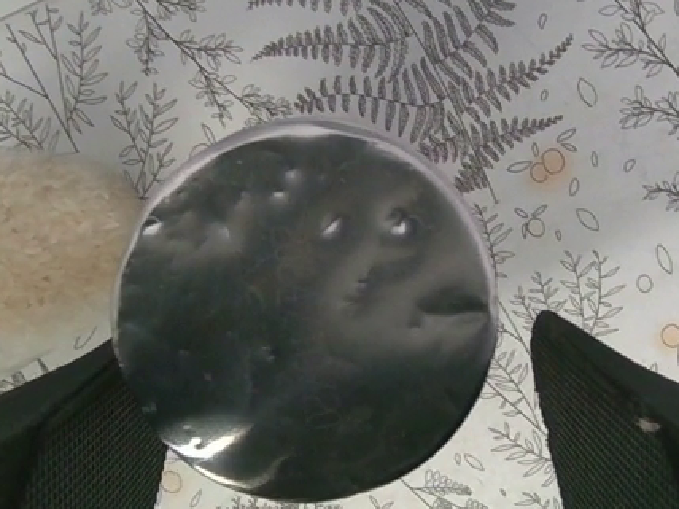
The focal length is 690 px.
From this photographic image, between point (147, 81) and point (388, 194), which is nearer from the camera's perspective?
point (388, 194)

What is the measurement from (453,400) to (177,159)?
170 mm

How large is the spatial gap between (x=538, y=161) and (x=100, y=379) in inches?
7.06

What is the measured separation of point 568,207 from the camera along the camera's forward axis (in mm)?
242

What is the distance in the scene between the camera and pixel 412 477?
0.843 feet

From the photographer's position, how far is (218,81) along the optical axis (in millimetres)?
242

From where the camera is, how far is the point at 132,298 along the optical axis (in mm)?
103

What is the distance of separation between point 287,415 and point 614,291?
0.176 metres

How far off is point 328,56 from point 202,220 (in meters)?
0.154

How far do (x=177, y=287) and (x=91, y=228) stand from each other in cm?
12.4

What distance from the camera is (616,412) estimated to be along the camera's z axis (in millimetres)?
99

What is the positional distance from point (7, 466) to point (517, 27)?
0.212 meters

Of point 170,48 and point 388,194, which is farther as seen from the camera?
point 170,48

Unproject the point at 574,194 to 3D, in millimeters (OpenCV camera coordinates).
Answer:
(84, -21, 241)

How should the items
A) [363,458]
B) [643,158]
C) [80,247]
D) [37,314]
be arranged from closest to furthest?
[363,458] → [37,314] → [80,247] → [643,158]

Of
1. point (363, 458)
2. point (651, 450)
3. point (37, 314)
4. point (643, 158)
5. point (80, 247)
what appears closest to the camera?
point (651, 450)

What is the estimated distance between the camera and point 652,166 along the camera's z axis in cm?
23.8

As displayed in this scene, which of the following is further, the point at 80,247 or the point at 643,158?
the point at 643,158

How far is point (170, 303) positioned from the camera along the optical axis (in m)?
0.103

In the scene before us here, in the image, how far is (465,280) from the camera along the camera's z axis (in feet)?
0.331

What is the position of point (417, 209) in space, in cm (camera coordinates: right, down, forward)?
(1.1, -0.7, 9.9)

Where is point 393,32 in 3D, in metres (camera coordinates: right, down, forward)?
(0.019, -0.078, 0.237)

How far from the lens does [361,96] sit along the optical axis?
0.240 metres
